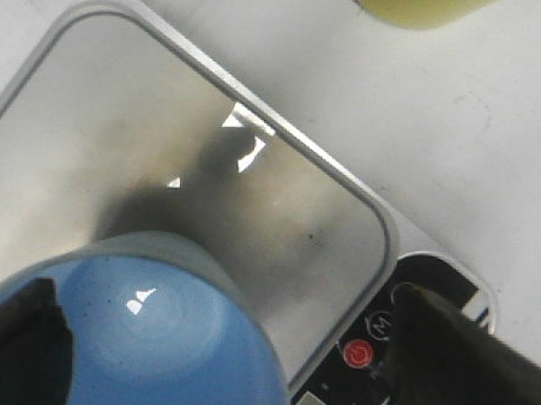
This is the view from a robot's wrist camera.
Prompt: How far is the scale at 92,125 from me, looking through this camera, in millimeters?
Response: Somewhere near 195 mm.

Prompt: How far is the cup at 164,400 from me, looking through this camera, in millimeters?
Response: Somewhere near 188 mm.

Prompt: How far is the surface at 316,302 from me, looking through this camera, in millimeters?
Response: Somewhere near 211 mm.

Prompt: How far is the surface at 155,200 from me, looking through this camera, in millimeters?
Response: Somewhere near 200 mm.

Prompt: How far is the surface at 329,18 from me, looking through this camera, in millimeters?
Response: Somewhere near 233 mm.

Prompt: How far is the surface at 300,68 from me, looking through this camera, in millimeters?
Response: Somewhere near 235 mm.

